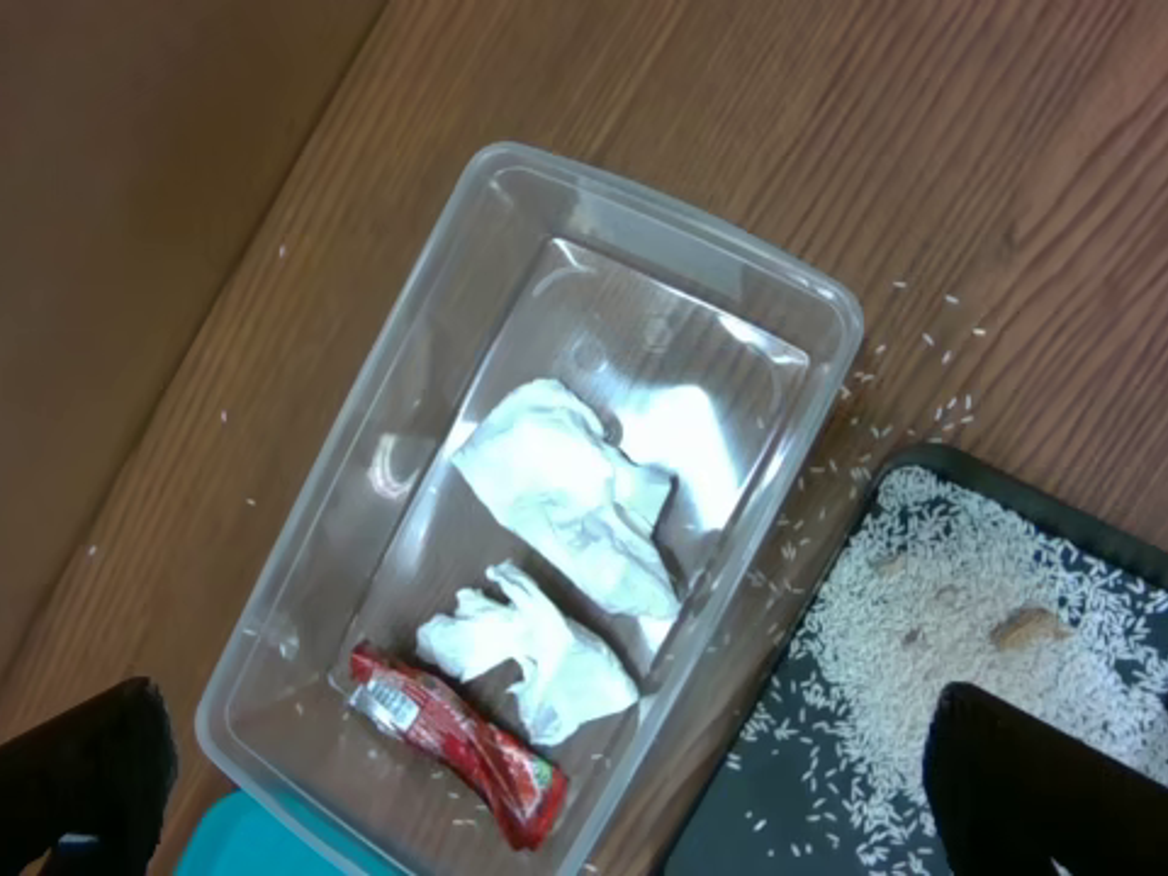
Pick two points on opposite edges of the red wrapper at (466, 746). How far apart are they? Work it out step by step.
True span ≈ 13.7 cm
Edges: (357, 651), (554, 824)
Span in pixels = √((554 - 357)² + (824 - 651)²) = 262 px
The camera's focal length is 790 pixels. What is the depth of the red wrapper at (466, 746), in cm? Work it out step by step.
Depth = focal length · true span / span in pixels = 790 · 13.7 / 262 = 41.3 cm
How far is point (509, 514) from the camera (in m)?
0.406
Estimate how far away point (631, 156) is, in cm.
43.4
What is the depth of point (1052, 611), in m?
0.361
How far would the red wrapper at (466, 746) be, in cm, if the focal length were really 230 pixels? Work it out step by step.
Depth = focal length · true span / span in pixels = 230 · 13.7 / 262 = 12.0 cm
